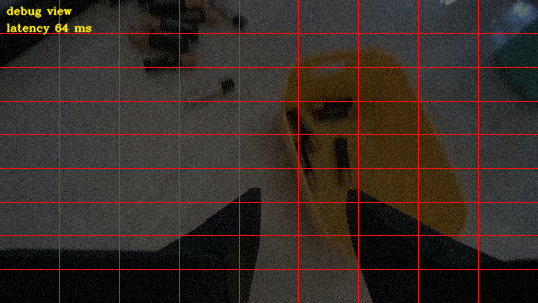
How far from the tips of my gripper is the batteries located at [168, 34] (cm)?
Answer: 19.6 cm
